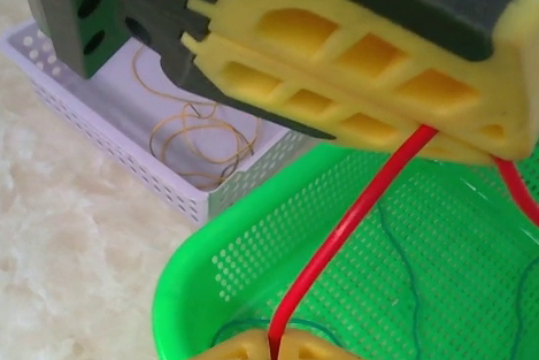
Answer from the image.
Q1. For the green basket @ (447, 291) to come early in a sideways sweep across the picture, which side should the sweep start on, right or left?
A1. right

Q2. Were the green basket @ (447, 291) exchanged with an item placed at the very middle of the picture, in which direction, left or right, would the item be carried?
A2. right

